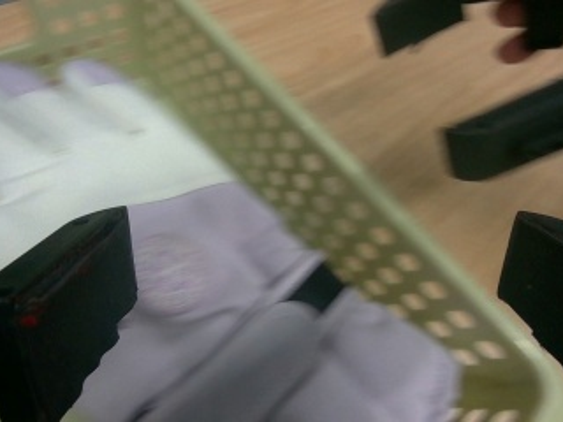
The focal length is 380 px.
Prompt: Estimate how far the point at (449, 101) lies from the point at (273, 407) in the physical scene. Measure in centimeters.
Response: I'd say 28.7 cm.

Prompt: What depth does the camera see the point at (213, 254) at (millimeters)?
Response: Depth: 149 mm.

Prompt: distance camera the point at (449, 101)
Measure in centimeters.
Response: About 32.1 cm from the camera.

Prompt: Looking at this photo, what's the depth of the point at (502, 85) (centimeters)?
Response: That's 34.6 cm.

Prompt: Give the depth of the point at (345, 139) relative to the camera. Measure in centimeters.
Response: I'd estimate 27.8 cm.

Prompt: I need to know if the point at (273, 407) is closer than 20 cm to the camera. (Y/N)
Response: Y

